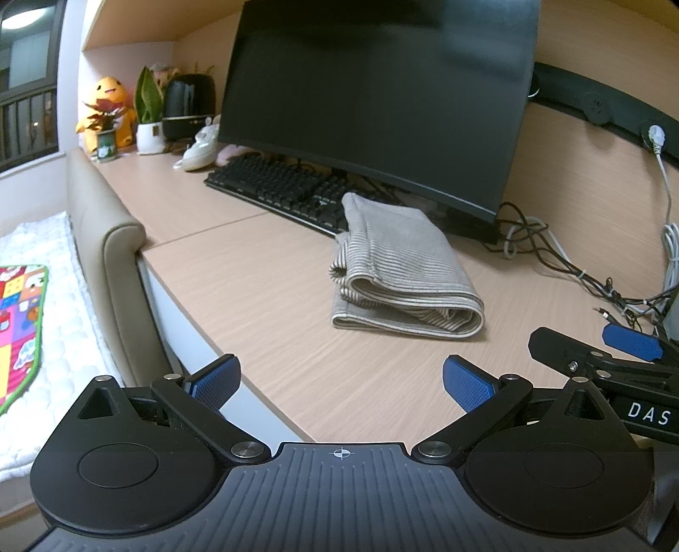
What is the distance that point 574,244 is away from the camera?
0.51m

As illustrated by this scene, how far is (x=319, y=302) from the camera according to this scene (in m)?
0.37

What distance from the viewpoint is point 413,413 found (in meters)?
0.26

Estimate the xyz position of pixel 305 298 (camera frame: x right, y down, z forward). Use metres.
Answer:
(-0.046, 0.022, 0.373)

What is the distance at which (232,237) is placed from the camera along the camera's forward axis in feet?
1.55

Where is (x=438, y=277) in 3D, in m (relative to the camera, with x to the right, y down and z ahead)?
(0.100, -0.002, 0.331)

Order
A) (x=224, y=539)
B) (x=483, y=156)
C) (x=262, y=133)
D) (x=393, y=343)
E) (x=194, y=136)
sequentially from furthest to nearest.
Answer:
1. (x=194, y=136)
2. (x=262, y=133)
3. (x=483, y=156)
4. (x=393, y=343)
5. (x=224, y=539)

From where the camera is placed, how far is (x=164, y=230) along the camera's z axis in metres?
0.46

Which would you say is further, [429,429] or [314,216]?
[314,216]

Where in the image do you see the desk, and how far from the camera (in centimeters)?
(263,306), 35.1 centimeters

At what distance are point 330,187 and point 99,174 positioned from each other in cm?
60.1

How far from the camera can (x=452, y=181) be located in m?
0.44

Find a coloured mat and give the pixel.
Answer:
(21,323)

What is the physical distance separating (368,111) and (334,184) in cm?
14.7

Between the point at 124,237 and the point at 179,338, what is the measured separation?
162 millimetres

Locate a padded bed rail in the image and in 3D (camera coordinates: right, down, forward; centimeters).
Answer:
(110,238), at (-31.5, -5.6, 34.3)

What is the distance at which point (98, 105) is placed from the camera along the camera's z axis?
761mm

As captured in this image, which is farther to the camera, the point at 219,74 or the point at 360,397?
the point at 219,74

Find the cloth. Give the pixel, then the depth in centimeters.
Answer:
(399, 272), 31.7 centimeters

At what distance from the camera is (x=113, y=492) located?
3.8cm

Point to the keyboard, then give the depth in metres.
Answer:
(280, 187), 0.564 metres

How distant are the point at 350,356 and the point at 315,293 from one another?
0.11m
